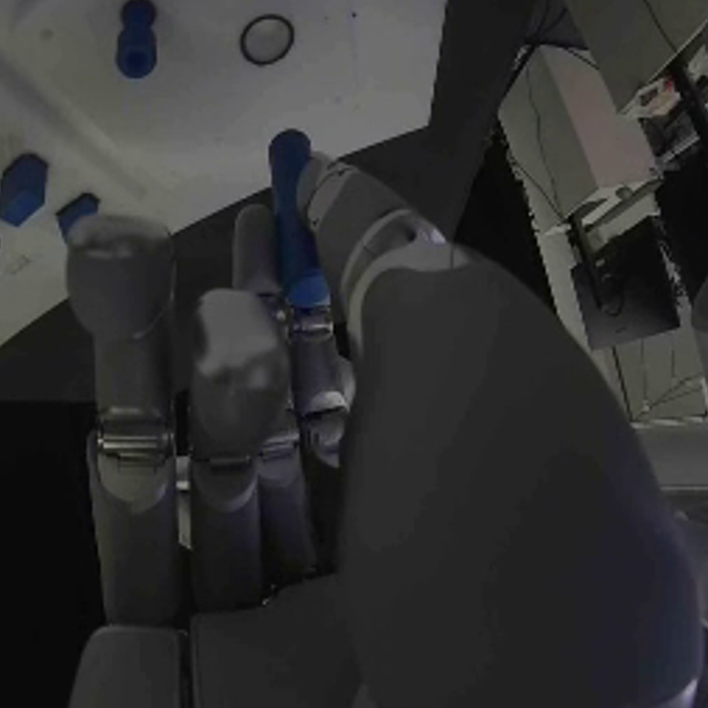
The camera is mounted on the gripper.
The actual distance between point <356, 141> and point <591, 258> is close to 141.6 cm.
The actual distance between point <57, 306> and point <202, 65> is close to 22.5 cm.
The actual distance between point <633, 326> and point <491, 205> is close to 74.3 cm.
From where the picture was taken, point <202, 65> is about 13.1 cm away.
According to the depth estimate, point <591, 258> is 127.9 cm from the camera.
